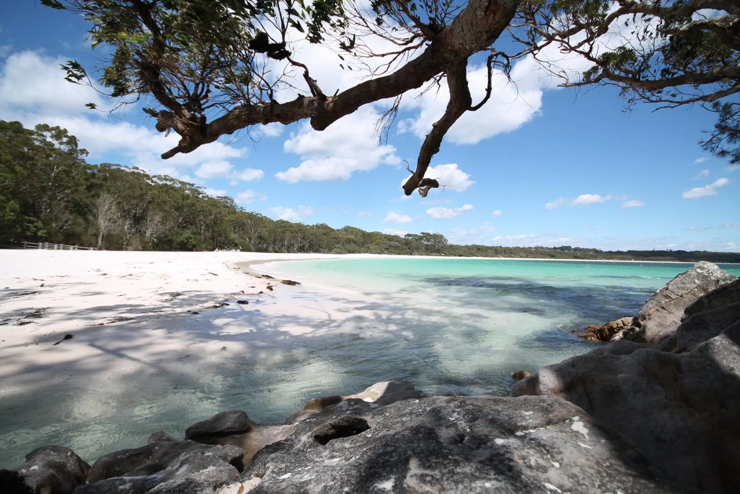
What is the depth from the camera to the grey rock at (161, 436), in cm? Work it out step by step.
Opposite edges: (146, 442), (175, 439)
Actual size parallel to the image plane ≈ 18.8 cm
Size in pixels = √((175 - 146)² + (442 - 439)²) = 29 px
Focal length ≈ 330 px
Distance from the camera = focal length × actual size / size in pixels = 330 × 18.8 / 29 = 213.9 cm
